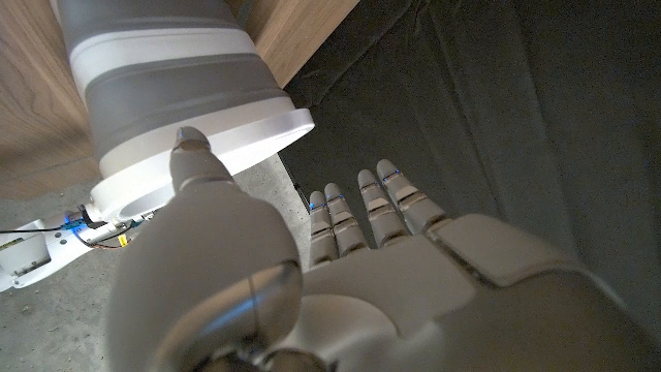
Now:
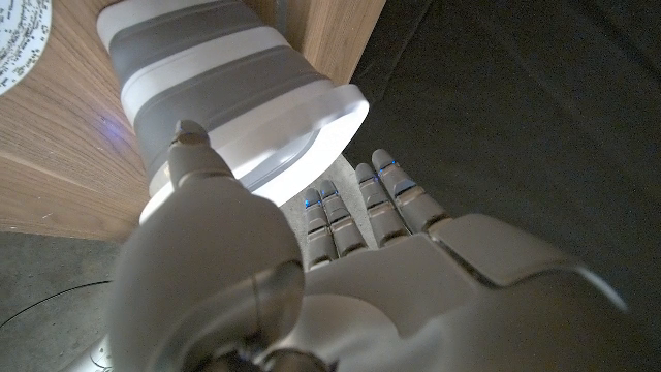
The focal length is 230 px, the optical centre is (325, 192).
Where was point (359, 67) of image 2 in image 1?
[304, 70]
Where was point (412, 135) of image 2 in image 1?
[338, 143]
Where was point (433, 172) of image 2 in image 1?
[348, 177]
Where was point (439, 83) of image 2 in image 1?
[365, 109]
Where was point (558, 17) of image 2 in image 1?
[440, 96]
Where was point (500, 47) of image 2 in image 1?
[407, 100]
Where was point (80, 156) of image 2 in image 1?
out of view
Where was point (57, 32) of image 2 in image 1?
out of view
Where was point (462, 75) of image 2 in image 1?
[381, 110]
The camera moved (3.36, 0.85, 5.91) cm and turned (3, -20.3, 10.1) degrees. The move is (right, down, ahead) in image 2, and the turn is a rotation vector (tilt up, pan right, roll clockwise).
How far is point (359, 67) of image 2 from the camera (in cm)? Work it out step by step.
Same point in image 1: (304, 70)
Lens distortion: small, but non-square pixels can throw off triangulation
Depth by eye ≈ 65.1 cm
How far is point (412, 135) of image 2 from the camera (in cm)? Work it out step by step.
Same point in image 1: (338, 143)
Lens distortion: small
Without the rotation = (338, 143) rotated by (-3, 20.3, -10.1) degrees = (415, 143)
Shift in y = 143 - 135 = 8 px, too small to triangulate
Depth by eye ≈ 63.4 cm
